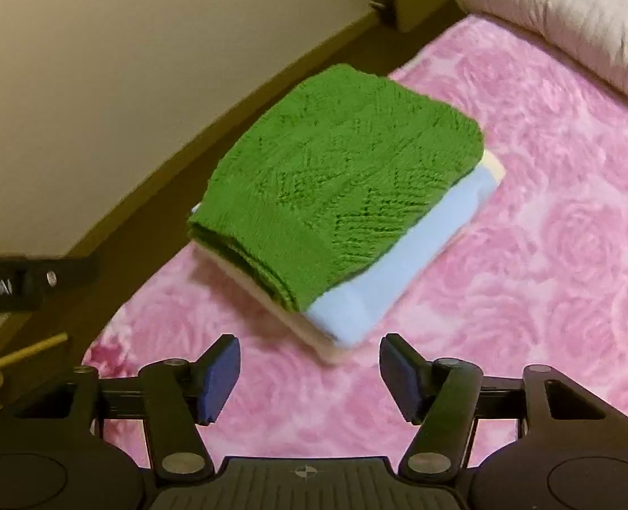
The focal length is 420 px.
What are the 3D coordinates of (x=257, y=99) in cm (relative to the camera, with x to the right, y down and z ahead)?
(-19.4, -53.3, 137.0)

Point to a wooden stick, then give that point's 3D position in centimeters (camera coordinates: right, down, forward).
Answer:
(21, 353), at (-87.1, 30.1, 100.9)

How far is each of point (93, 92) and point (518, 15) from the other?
1.02m

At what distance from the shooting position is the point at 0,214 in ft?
3.01

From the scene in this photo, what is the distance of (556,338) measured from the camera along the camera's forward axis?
15.25 inches

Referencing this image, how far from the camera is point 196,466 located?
5.8cm

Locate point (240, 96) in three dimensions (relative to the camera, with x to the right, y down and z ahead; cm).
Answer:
(-24.3, -52.7, 131.3)

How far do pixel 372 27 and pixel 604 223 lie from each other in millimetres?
1418

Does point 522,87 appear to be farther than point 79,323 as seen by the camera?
No

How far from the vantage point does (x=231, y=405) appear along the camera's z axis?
0.40m

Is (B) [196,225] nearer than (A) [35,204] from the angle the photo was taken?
Yes

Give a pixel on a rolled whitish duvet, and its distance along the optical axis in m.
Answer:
(614, 17), 0.463 m

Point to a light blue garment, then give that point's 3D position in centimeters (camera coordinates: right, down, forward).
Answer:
[396,269], at (7.3, 1.3, 36.9)

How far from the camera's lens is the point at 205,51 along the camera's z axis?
1.13 m

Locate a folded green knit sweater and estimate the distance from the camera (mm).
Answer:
[340, 179], 363 mm

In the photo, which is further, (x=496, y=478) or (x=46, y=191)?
(x=46, y=191)

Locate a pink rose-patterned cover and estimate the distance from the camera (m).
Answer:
[586,275], 0.415 m

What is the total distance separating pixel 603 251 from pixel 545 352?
157 mm

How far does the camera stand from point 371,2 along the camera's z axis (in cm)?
145.3

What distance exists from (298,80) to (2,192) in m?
1.06

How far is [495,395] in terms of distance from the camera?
0.283 ft

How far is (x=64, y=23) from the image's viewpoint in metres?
0.78
